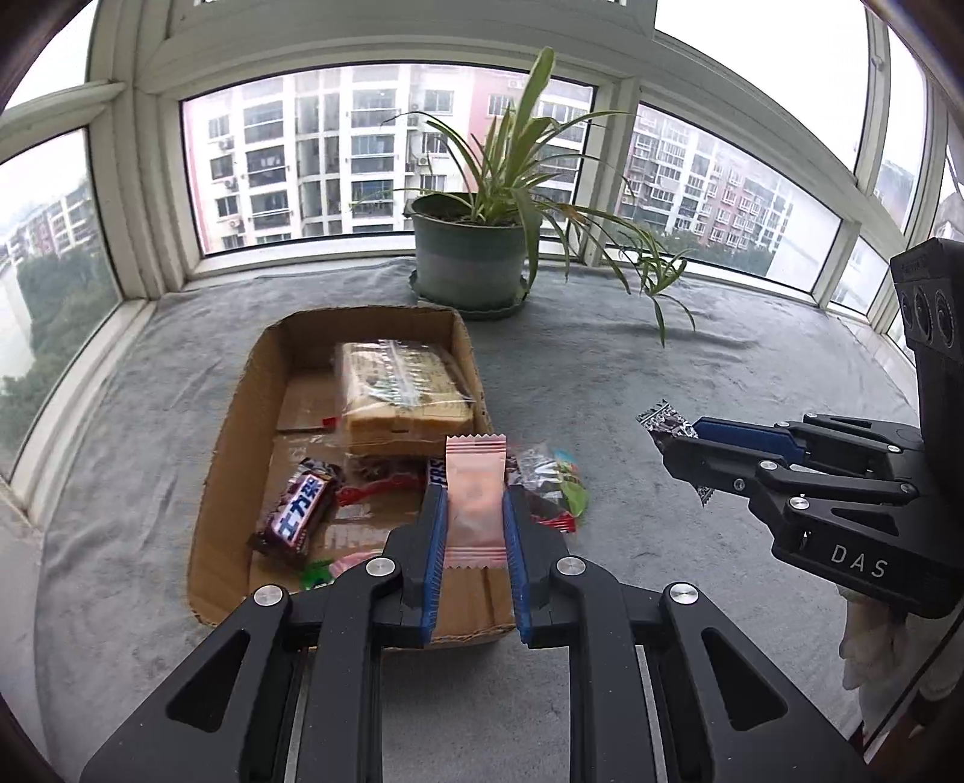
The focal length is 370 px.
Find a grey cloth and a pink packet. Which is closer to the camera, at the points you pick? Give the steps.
Grey cloth: at (567, 371), depth: about 36.4 cm
Pink packet: at (473, 458), depth: about 12.5 cm
Compare the depths: 12.5 < 36.4
Answer: pink packet
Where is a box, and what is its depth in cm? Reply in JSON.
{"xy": [282, 409], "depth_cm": 28.1}
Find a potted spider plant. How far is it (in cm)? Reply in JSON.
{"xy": [476, 237], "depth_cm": 33.4}
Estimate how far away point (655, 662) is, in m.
0.056
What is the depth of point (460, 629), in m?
0.183
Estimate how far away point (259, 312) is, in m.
0.393
